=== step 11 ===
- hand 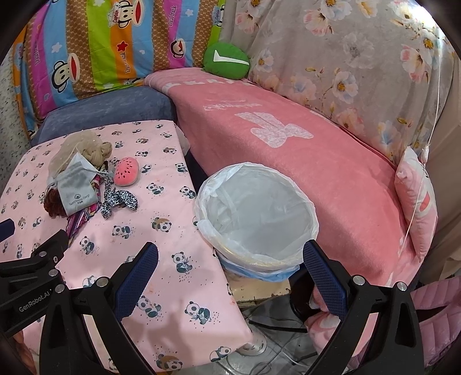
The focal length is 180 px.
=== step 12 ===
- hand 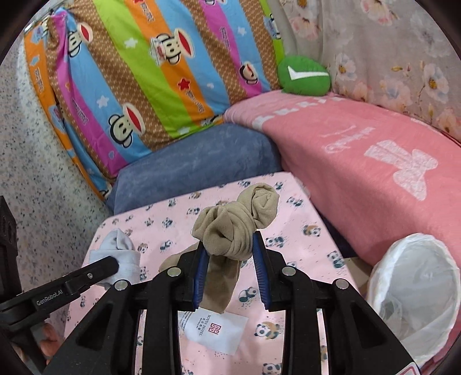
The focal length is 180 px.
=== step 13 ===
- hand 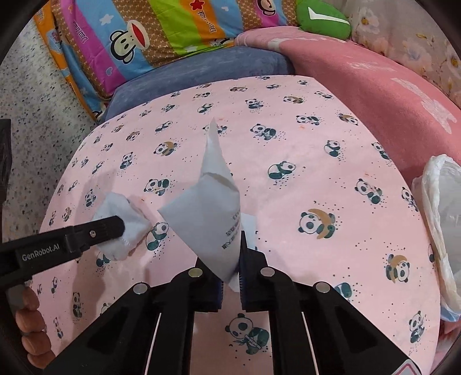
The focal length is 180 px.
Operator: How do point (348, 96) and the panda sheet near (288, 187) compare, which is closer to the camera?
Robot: The panda sheet near (288, 187).
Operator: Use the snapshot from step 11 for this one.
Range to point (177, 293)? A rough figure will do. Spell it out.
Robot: Twenty-two centimetres.
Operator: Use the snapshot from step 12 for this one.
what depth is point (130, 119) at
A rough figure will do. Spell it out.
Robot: Seventy-three centimetres.
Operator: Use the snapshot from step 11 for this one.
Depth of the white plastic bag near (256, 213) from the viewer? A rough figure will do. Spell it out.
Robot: Fifty-one centimetres.
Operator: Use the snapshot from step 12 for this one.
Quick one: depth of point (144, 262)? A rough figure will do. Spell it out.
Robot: Thirty-five centimetres.
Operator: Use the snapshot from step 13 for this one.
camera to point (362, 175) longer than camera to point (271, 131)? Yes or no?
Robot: No.
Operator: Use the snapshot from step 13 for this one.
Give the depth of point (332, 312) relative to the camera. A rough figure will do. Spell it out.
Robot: Five centimetres.
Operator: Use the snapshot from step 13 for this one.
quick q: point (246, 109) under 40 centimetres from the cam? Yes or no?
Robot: Yes.
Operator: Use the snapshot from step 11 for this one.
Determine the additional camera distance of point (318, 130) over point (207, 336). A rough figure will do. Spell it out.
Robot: Forty-nine centimetres.
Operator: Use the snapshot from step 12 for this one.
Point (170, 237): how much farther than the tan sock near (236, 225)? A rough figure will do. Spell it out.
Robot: Twenty-eight centimetres.
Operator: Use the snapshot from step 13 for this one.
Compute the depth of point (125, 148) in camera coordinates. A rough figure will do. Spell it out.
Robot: Twenty-seven centimetres.
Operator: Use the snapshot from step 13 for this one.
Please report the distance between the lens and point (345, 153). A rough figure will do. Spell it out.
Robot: Nineteen centimetres.
